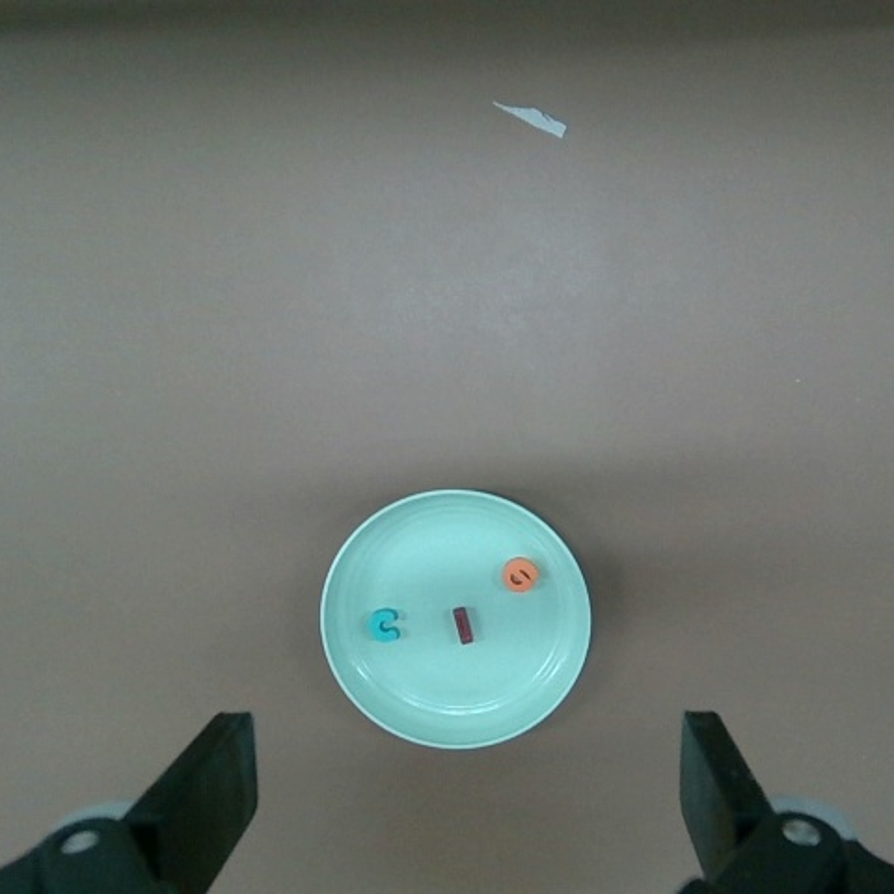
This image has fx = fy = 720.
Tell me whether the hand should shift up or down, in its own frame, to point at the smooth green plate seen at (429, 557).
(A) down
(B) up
A
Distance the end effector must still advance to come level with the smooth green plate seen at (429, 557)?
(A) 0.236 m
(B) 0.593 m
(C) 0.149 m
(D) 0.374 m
D
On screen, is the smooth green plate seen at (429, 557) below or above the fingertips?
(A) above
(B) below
A
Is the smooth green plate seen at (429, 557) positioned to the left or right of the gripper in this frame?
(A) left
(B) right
A
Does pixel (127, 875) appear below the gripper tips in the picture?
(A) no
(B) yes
B
